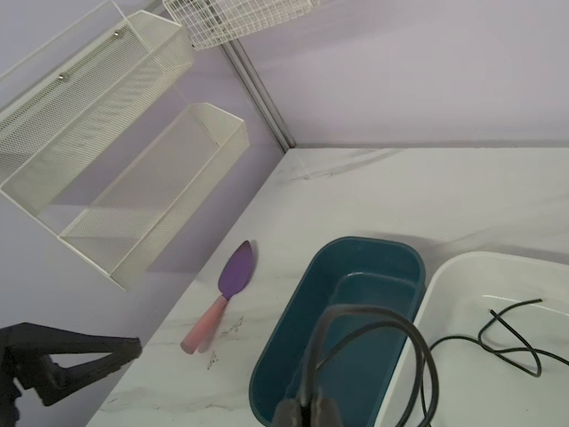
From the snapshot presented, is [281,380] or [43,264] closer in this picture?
[281,380]

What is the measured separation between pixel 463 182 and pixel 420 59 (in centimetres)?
19.5

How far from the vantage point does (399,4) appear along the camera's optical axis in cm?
53.2

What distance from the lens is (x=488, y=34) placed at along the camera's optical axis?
0.49 meters

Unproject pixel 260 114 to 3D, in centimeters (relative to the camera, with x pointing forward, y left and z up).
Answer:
(88.6, 5.5, 22.3)

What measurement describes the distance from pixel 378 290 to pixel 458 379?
0.15 metres

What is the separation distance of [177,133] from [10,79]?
25.6cm

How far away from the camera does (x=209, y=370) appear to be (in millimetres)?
580

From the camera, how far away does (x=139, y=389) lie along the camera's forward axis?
635mm

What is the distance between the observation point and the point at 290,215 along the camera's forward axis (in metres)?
0.73

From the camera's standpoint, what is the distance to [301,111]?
0.84 meters

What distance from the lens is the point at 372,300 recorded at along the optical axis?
0.50 metres

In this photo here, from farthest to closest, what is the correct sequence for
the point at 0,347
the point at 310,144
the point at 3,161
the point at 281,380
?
the point at 310,144, the point at 3,161, the point at 281,380, the point at 0,347

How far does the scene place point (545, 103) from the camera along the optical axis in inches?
20.01

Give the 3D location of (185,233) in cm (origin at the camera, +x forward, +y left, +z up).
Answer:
(78.6, 20.3, -3.8)

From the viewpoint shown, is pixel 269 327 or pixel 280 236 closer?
pixel 269 327

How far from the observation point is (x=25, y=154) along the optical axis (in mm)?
566

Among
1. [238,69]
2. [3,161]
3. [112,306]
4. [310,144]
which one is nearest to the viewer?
[3,161]

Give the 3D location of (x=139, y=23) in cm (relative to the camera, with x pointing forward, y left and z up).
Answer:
(61.9, 23.5, 29.2)

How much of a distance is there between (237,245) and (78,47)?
41.3 centimetres

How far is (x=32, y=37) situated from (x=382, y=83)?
557 millimetres

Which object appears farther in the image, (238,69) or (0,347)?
(238,69)

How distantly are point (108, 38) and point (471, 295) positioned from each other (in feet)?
2.13
